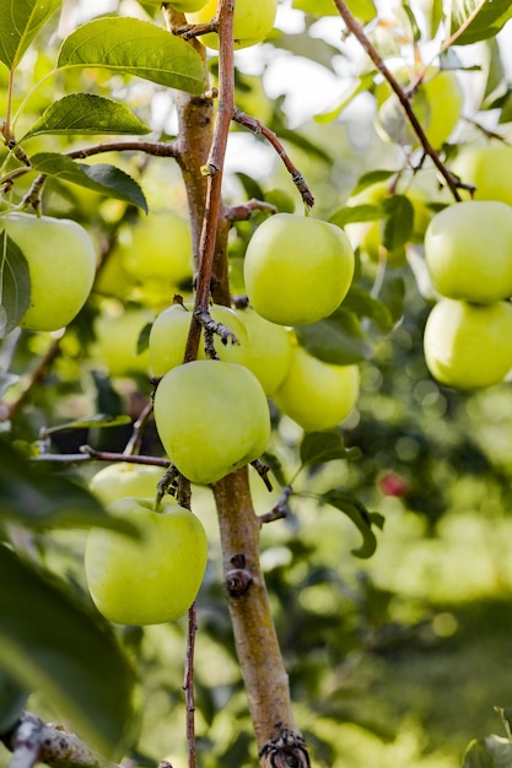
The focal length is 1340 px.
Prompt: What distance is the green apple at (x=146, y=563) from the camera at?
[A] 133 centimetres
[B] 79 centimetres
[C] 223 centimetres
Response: [B] 79 centimetres

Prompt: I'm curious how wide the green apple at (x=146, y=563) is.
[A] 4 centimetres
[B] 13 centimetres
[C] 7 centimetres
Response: [C] 7 centimetres

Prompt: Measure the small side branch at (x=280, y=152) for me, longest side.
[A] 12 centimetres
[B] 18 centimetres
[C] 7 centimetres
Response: [C] 7 centimetres

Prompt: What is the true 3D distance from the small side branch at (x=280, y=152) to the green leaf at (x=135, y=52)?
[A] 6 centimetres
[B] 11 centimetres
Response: [B] 11 centimetres

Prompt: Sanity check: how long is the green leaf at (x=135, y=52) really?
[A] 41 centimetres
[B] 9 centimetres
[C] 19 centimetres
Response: [B] 9 centimetres

